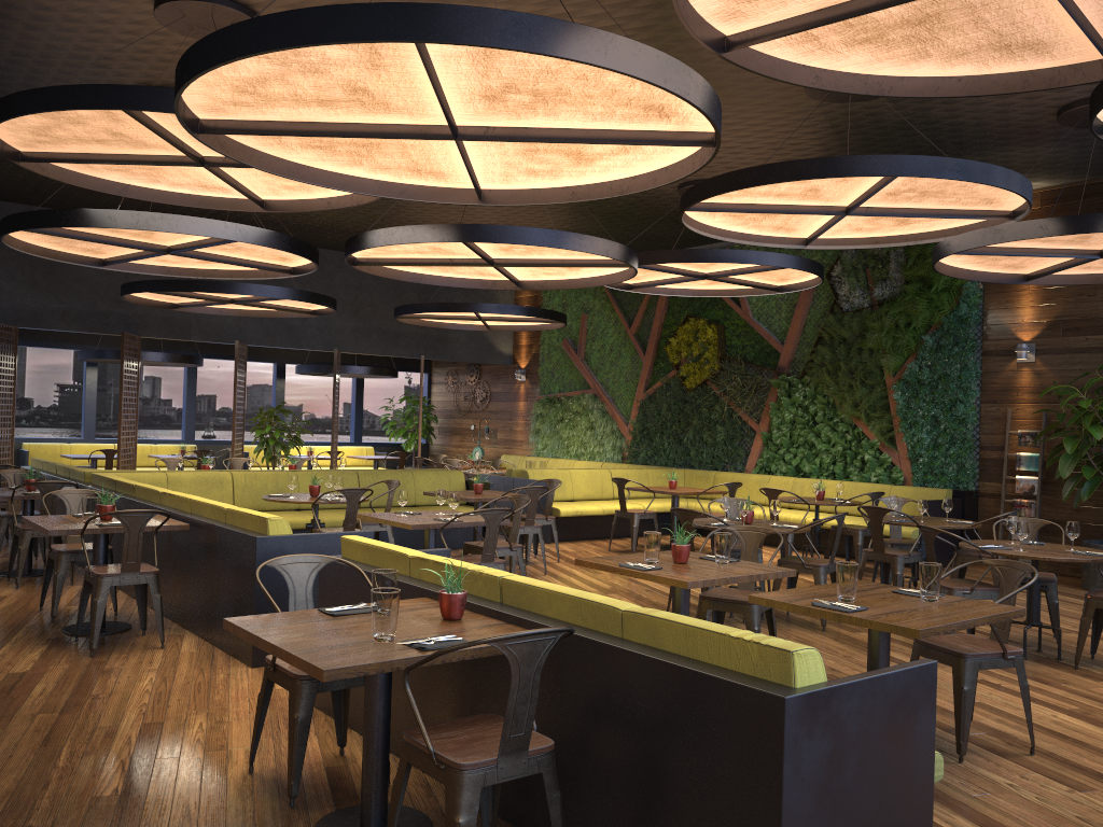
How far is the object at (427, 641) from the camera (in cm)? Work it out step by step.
Endpoints: (402, 645), (460, 636)
True size ~ 20.5 cm
Size in the image = sqrt((460 - 402)**2 + (645 - 636)**2) = 59 px
Focal length ~ 960 px
Distance from the camera = focal length * true size / size in the image = 960 * 20.5 / 59 = 333.6 cm
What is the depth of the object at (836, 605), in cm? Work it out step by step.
Endpoints: (812, 600), (864, 610)
True size ~ 24.0 cm
Size in the image = sqrt((864 - 812)**2 + (610 - 600)**2) = 53 px
Distance from the camera = focal length * true size / size in the image = 960 * 24.0 / 53 = 434.7 cm
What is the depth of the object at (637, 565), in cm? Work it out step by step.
Endpoints: (619, 565), (662, 568)
True size ~ 24.1 cm
Size in the image = sqrt((662 - 619)**2 + (568 - 565)**2) = 43 px
Distance from the camera = focal length * true size / size in the image = 960 * 24.1 / 43 = 538.0 cm
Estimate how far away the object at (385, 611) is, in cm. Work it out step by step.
Endpoints: (386, 587), (384, 642)
True size ~ 19.4 cm
Size in the image = sqrt((386 - 384)**2 + (642 - 587)**2) = 55 px
Distance from the camera = focal length * true size / size in the image = 960 * 19.4 / 55 = 338.6 cm
